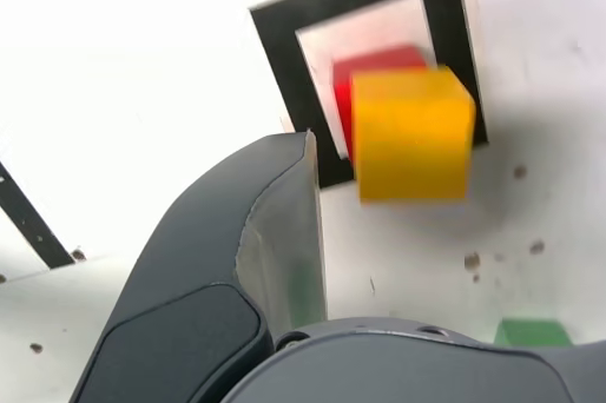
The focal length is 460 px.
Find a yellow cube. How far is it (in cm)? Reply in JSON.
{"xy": [414, 114], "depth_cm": 16.1}
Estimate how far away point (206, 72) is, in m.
0.236
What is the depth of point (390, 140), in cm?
16.5
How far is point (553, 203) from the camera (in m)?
0.265
